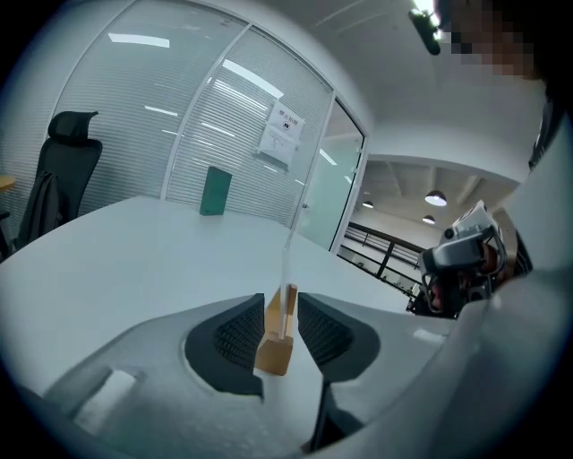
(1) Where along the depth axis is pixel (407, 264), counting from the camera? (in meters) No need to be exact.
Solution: About 1.54 m.
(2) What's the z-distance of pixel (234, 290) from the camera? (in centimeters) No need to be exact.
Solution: Roughly 23 cm.
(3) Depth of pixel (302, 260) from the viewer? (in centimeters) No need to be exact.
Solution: Depth: 49 cm.
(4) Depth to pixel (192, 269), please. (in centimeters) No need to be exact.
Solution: It's roughly 25 cm from the lens.
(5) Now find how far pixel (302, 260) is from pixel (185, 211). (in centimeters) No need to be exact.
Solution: approx 64 cm
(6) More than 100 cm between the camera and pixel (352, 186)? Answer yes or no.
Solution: yes
